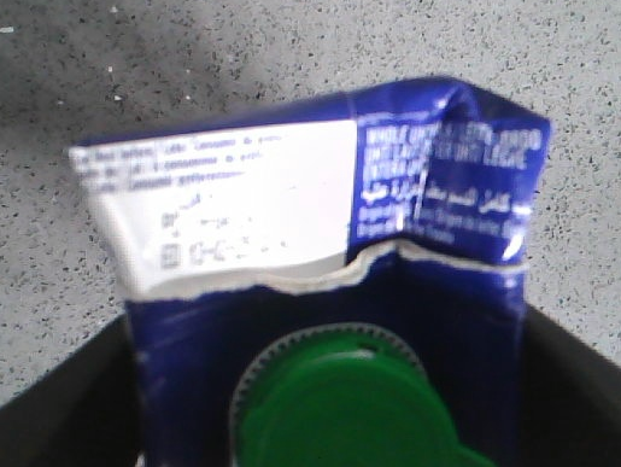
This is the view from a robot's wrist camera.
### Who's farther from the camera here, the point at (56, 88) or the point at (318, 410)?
The point at (56, 88)

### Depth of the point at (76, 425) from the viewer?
3.2 in

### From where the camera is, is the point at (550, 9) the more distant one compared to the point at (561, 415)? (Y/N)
Y

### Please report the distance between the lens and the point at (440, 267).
3.7 in

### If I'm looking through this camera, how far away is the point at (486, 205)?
3.5 in

